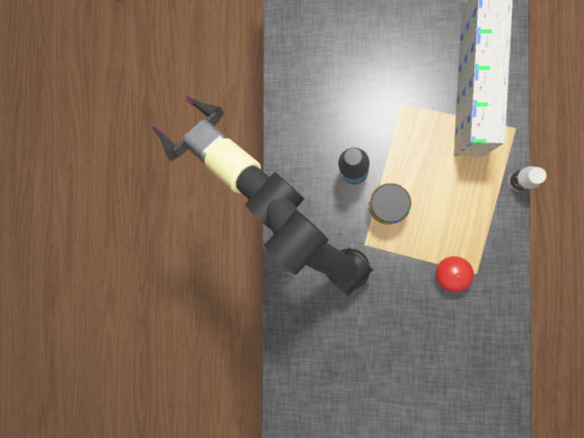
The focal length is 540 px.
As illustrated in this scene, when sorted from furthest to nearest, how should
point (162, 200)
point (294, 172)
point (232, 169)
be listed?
point (162, 200) > point (294, 172) > point (232, 169)

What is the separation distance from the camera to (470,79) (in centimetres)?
102.5

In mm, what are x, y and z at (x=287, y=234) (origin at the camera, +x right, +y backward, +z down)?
(-6, -788, 22)

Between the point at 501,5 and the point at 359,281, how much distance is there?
0.561 metres

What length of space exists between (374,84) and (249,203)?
491 millimetres

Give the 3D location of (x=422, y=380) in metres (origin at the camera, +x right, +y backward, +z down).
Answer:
(0.274, -1.171, 0.341)

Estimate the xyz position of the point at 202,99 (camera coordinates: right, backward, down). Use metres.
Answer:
(-0.363, -2.177, -0.480)

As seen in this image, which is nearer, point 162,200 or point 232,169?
point 232,169

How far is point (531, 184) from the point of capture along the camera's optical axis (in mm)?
1057

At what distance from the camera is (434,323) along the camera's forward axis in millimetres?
1170

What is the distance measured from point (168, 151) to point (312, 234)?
337mm

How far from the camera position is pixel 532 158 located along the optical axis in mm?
2018

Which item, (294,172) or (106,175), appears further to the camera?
(106,175)

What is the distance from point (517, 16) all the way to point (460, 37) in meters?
0.122

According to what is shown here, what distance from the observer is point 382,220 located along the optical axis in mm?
1088

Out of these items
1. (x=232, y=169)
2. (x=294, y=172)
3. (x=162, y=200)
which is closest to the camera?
(x=232, y=169)

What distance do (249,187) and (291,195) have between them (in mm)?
75

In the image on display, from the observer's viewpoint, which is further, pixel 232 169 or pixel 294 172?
pixel 294 172

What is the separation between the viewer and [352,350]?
3.905ft

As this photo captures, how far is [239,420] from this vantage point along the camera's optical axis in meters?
2.134

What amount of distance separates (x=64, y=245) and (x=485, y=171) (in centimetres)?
175.0

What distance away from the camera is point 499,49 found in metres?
0.983

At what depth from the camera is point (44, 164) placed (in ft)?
7.413
